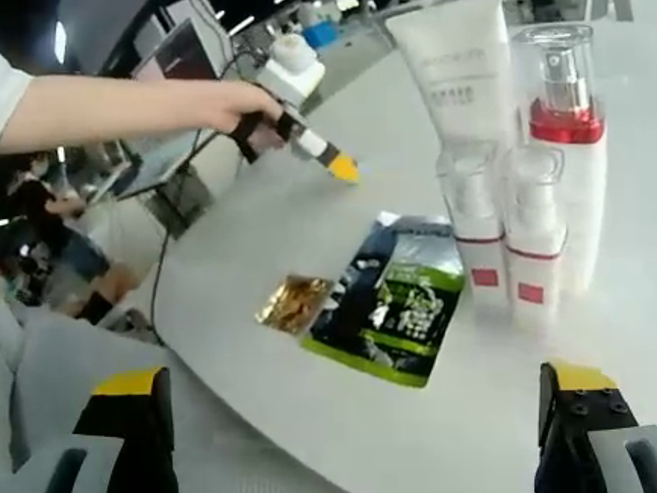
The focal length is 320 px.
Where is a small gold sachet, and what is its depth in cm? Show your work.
Position in the image: (292, 301)
Edges: (276, 329), (314, 276)
Apparent span = √((314 − 276)² + (329 − 276)²) = 65 px
Physical span ≈ 6.4 cm
Depth = focal length × physical span / apparent span = 320 × 6.4 / 65 = 31.5 cm
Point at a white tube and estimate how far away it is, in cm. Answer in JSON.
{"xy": [457, 62], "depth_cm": 13.3}
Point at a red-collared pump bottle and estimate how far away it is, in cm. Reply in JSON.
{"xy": [563, 138], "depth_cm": 11.7}
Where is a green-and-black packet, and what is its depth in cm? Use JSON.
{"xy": [397, 304], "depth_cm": 24.3}
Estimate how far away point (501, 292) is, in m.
0.169
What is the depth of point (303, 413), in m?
0.205
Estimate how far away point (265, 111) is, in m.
0.351
